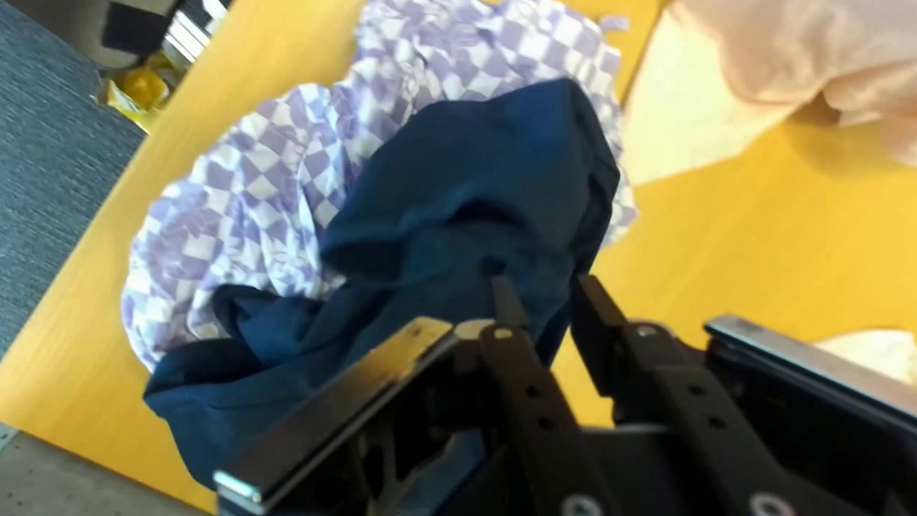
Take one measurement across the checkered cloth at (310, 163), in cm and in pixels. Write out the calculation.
Real span ≈ 30.9 cm
Edges: (130, 246), (602, 30)
Span in the image = √((602 - 130)² + (246 - 30)²) = 519 px
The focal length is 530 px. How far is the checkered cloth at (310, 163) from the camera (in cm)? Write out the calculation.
Distance = focal length · real span / span in the image = 530 · 30.9 / 519 = 31.6 cm
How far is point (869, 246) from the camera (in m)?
0.461
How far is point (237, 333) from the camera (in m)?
0.312
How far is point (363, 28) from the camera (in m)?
0.324
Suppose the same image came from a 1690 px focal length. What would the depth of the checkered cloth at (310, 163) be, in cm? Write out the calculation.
Distance = focal length · real span / span in the image = 1690 · 30.9 / 519 = 100.6 cm
